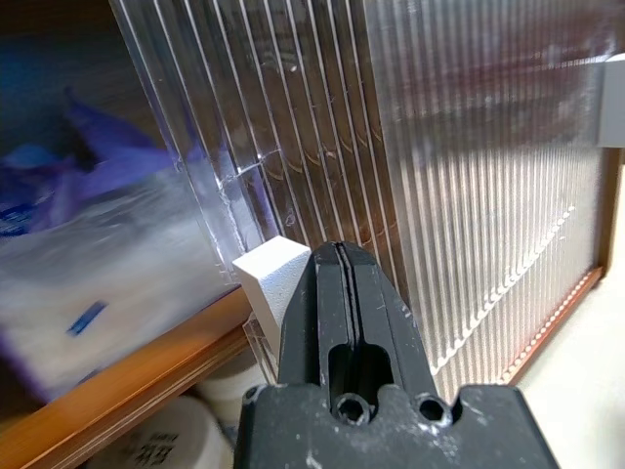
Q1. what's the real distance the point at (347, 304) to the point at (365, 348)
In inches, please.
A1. 0.4 in

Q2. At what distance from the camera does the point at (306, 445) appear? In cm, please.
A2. 5.3 cm

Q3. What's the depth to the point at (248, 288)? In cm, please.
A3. 11.3 cm

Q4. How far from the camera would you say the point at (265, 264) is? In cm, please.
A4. 10.4 cm

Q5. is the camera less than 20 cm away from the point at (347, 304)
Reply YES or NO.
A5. YES

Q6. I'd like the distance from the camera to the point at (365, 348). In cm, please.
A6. 7.2 cm

